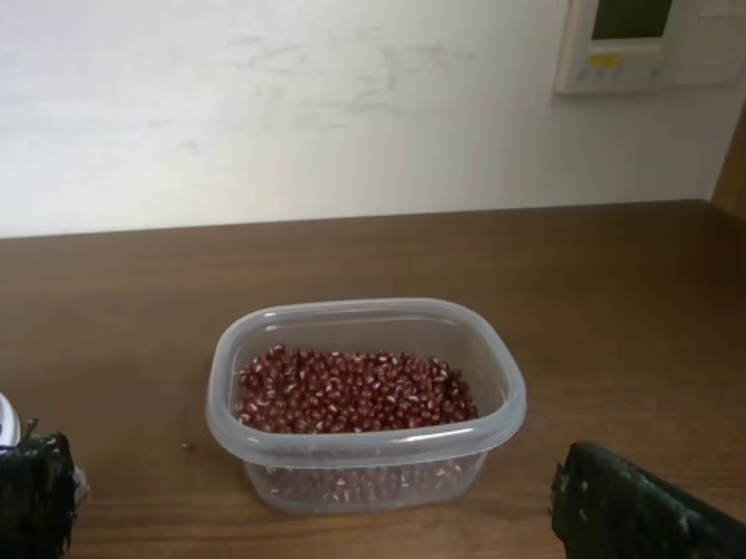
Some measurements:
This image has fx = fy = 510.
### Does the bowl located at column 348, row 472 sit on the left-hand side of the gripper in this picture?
No.

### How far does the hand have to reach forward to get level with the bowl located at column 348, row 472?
Approximately 11.1 cm.

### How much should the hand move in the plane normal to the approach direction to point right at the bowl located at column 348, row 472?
1.2 cm right / 11.5 cm down.

